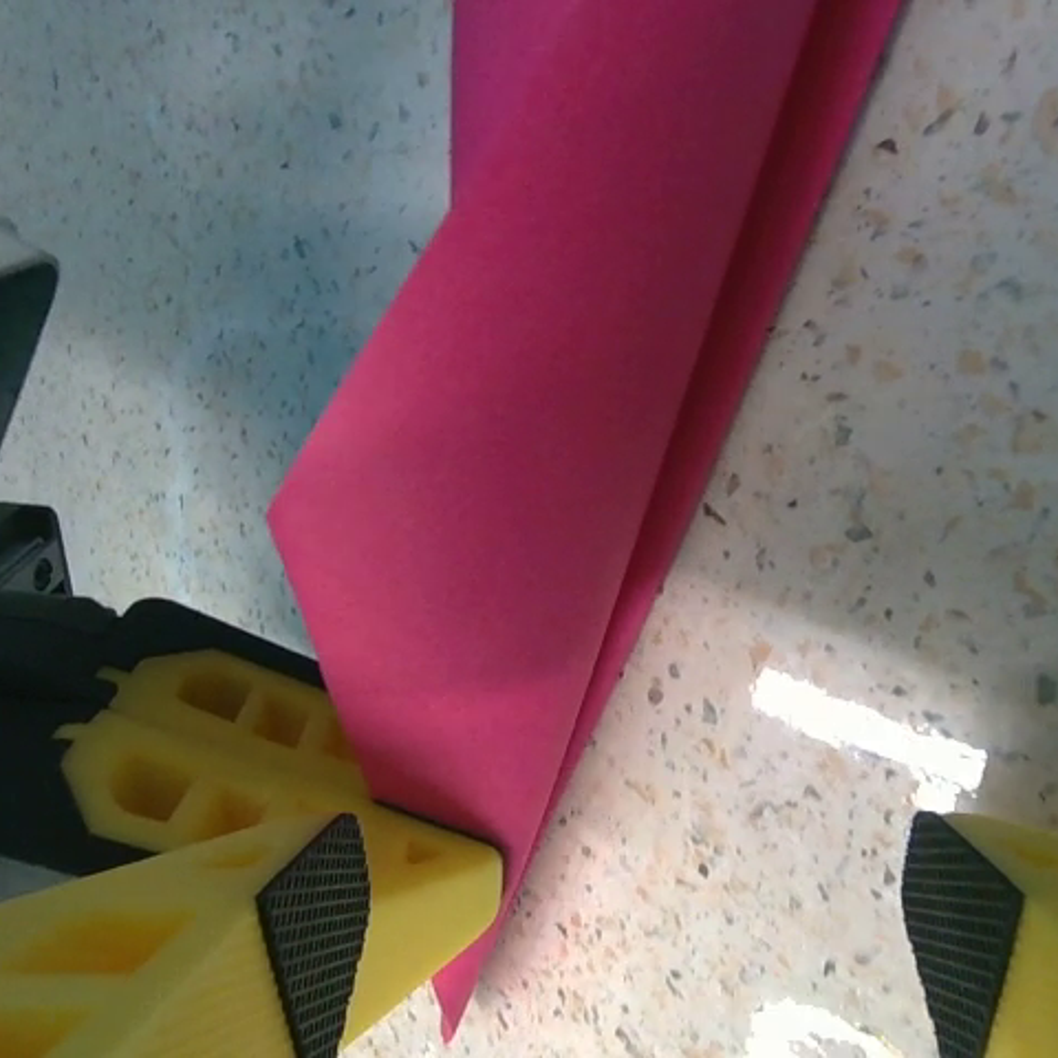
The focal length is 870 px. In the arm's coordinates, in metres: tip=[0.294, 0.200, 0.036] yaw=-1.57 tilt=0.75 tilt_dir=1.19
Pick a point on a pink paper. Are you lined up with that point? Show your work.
Pink paper: at (483, 505)
Where the gripper would land if lowered straight down: (784, 759)
Offset right in the picture ≈ -0.023 m
Offset up in the picture ≈ 0.037 m
Picture right, in the arm's axes = (cos(yaw), sin(yaw)) = (cos(-1.57), sin(-1.57)) = (0.001, -1.000)
Picture up, in the arm's axes = (-sin(yaw), cos(yaw)) = (1.000, 0.001)
Move = offset right × picture right + offset up × picture up = -0.023 × (0.001, -1.000) + 0.037 × (1.000, 0.001) = (0.037, 0.023) m
Goal = tip + move = (0.294, 0.200) + (0.037, 0.023) = (0.331, 0.223) m
Distance to move = √(0.037² + 0.023²) = 0.044 m
Lined up (within 0.02 m)? 0.044 ≥ 0.02, so no
